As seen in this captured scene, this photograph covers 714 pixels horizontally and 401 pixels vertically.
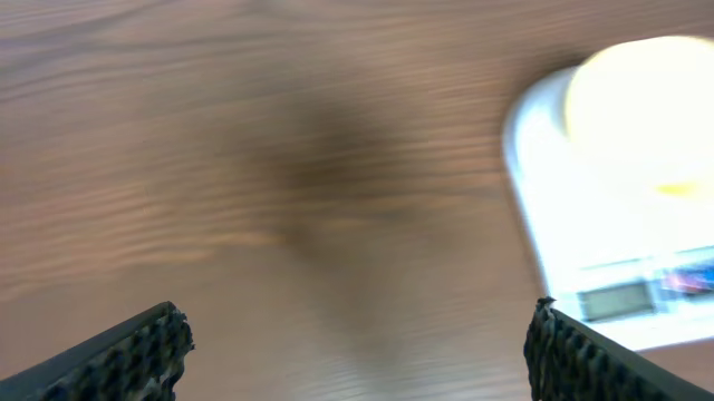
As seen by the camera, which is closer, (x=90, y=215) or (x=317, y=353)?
(x=317, y=353)

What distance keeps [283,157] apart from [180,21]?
19.6 cm

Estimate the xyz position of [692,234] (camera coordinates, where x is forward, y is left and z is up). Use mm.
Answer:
(270, -250, -25)

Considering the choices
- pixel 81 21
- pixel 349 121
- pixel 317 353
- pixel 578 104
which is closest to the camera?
pixel 578 104

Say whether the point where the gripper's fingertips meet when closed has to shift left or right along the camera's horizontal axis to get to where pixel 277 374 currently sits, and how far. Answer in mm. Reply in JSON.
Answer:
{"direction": "left", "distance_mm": 61}

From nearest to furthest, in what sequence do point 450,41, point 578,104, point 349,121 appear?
point 578,104 → point 349,121 → point 450,41

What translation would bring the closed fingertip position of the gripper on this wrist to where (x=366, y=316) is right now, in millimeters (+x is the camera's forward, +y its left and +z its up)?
(186, -6, -56)

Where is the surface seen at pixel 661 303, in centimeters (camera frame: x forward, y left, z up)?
(26.1, -21.9, -7.5)

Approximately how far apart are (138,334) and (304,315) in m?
0.213

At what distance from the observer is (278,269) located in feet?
0.966

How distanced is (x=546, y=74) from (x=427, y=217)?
0.184 m

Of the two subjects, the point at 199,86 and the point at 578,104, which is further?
the point at 199,86

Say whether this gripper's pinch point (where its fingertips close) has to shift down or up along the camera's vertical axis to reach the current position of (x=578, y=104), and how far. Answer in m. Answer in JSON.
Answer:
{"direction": "up", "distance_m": 0.098}

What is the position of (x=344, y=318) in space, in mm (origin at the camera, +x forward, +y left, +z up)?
(281, 12, -91)

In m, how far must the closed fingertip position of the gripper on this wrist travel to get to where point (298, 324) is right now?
0.202

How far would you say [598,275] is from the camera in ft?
0.869

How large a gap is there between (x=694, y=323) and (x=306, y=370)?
284 millimetres

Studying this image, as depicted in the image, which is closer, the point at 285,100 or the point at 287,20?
the point at 285,100

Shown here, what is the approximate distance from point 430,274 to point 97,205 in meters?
0.293

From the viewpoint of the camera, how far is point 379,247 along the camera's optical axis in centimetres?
29.7

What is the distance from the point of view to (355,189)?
31.2cm

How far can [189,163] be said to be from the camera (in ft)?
1.066

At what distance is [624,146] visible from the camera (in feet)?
0.772

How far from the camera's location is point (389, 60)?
1.148 feet

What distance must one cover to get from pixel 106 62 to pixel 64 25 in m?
0.074

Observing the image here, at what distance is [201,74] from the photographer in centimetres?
35.3

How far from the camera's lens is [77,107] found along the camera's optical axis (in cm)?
34.7
